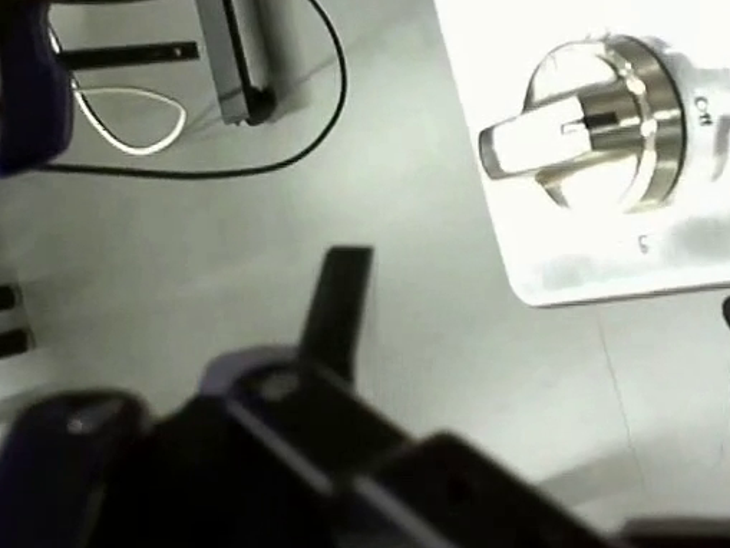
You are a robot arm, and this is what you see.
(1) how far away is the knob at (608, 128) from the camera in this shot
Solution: Depth: 0.9 feet.
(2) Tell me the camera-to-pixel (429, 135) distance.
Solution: Depth: 5.1 feet.
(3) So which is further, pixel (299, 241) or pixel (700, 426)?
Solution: pixel (299, 241)
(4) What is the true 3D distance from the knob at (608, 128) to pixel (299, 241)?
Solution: About 5.1 feet apart.
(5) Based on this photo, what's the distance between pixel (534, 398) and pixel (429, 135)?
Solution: That's roughly 1.4 feet.
